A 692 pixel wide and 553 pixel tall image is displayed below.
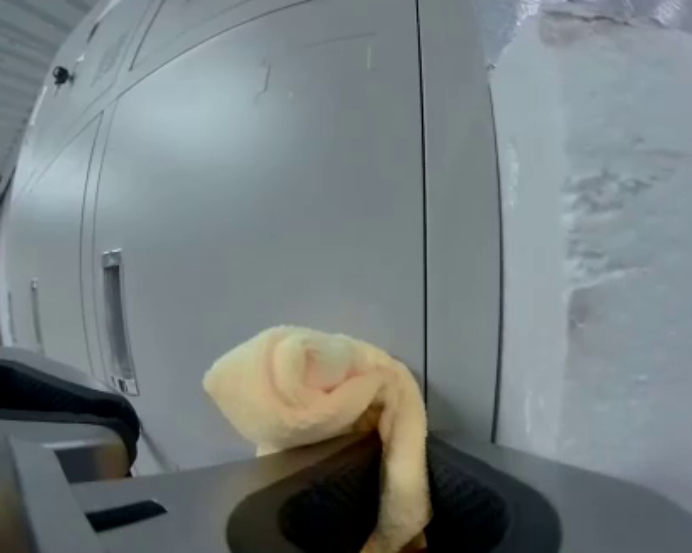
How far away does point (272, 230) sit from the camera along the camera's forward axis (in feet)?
0.399

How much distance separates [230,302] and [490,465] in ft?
0.435

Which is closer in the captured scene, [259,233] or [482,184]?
[482,184]

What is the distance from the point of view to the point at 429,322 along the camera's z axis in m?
0.098

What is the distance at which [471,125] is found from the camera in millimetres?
93

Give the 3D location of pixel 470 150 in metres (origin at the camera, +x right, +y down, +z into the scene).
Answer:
(0.049, -0.054, 0.094)

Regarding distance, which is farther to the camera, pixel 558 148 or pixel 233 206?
pixel 233 206

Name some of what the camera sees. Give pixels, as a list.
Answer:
- cloth (305, 383)

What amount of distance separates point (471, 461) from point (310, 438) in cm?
5.9

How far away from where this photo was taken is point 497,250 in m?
0.090

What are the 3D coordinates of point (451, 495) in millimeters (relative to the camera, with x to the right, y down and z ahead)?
(33, 74, 64)

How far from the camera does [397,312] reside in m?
0.103

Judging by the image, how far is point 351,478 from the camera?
0.234ft

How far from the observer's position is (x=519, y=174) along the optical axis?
7.3 centimetres

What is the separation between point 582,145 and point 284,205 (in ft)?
0.369

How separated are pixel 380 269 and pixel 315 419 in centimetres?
6.4

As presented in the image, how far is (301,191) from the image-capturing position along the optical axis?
11.7 cm

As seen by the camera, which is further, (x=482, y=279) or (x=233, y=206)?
(x=233, y=206)
